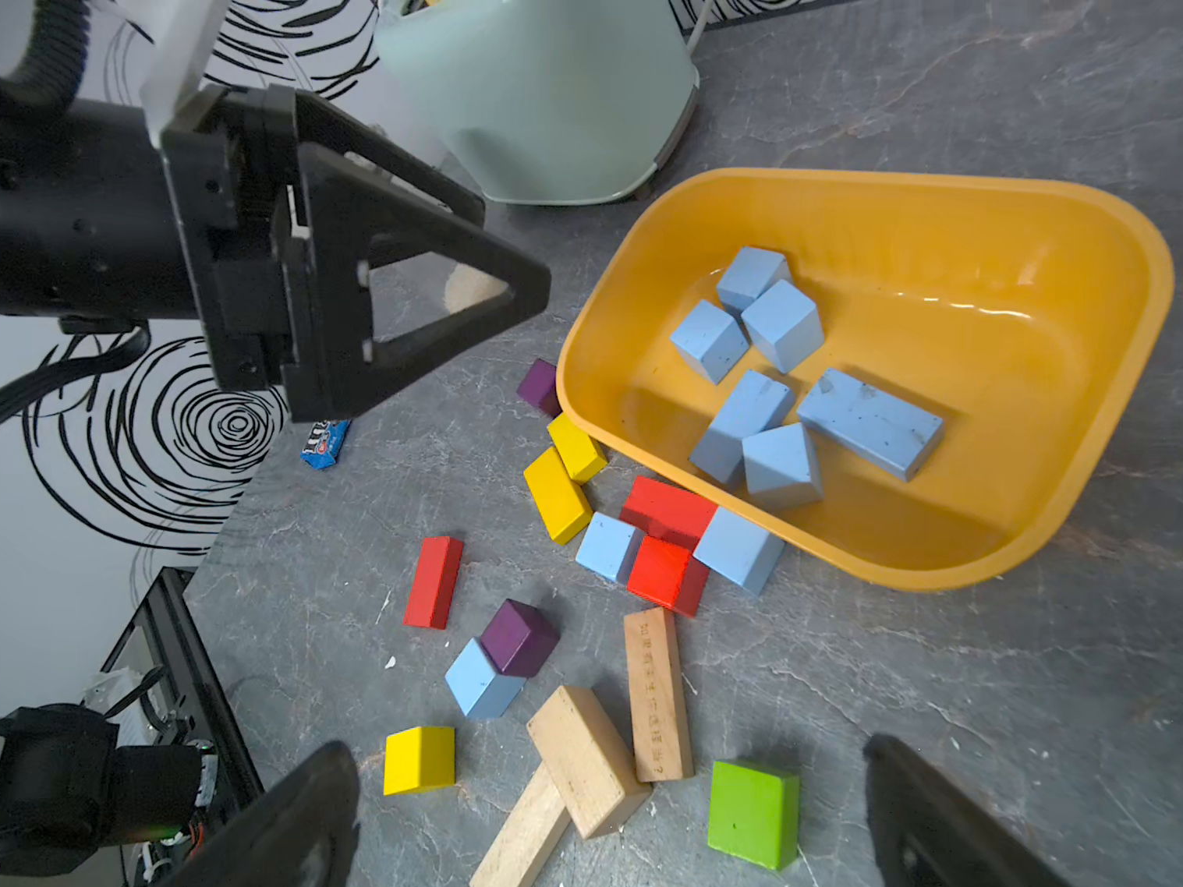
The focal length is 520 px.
[request] With x increasing toward the image's left edge, which of the green cube at (x=757, y=796) or the yellow block at (x=419, y=751) has the smaller x?
[reply] the green cube
[request] If the image were mistakenly rotated a full 360 degrees, which side of centre would the yellow tray at (x=991, y=290) land on, right or left?
[reply] right
[request] If this image had been mistakenly mirrored left-to-right, on which side of the blue cube at (x=855, y=414) would the yellow block at (x=419, y=751) appear, left or right?
[reply] right
[request] Suppose one were moved onto the camera's line of sight to the other, both keeping their distances. Which of the green cube at (x=757, y=796) or the yellow block at (x=419, y=751) would do the blocking?
[reply] the green cube
